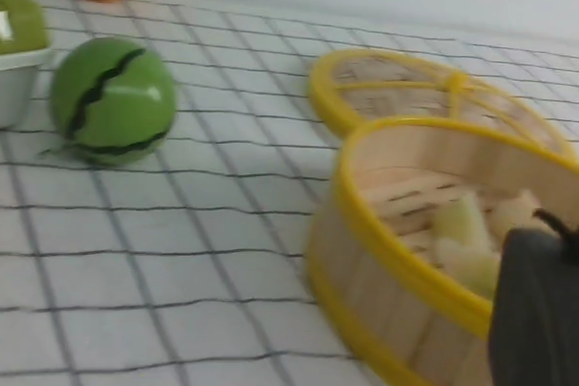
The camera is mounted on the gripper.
Input: Ignore everything else; how wide is the striped melon ball (inches)? Leave out the unit.
Output: 2.8
Input: the depth at the striped melon ball (inches)? Leave out the unit.
Output: 19.6
